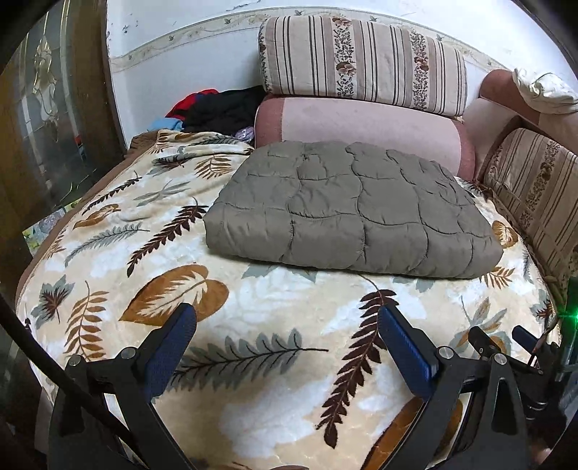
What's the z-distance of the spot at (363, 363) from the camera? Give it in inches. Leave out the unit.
8.9
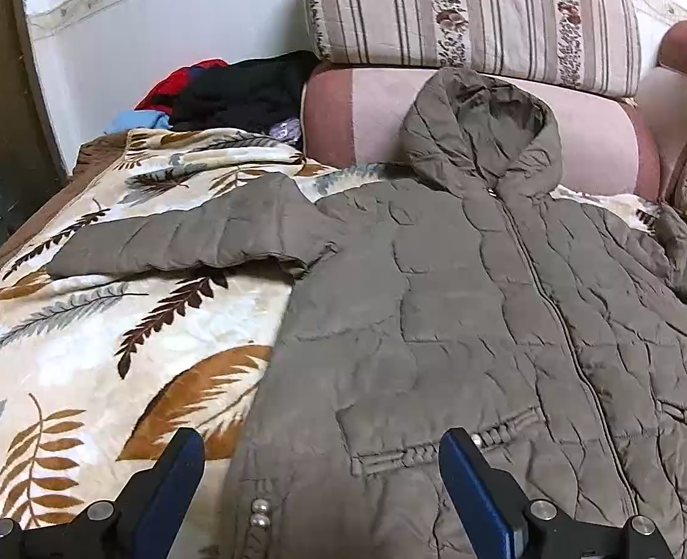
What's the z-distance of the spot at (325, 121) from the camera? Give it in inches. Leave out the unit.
27.4
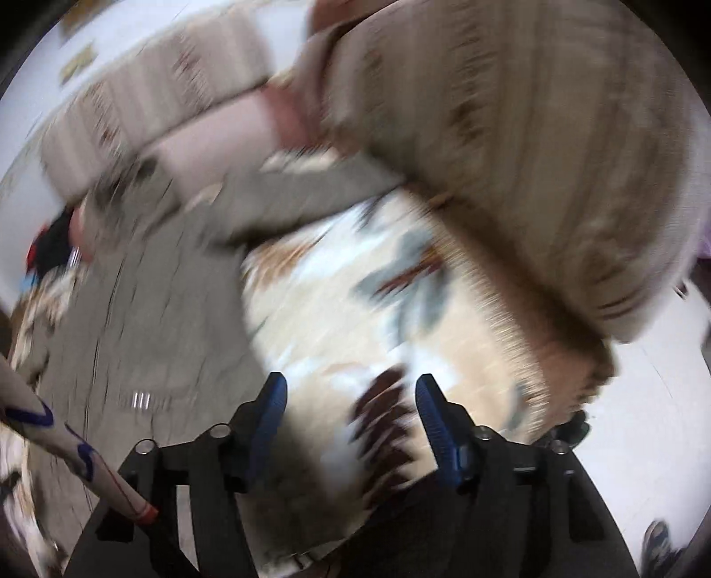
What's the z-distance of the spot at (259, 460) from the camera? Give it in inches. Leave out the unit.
2.9
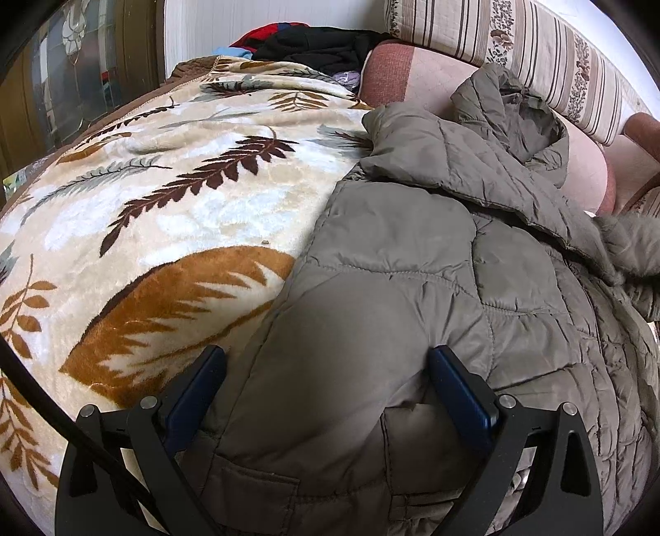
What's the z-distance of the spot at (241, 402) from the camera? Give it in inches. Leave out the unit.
3.4
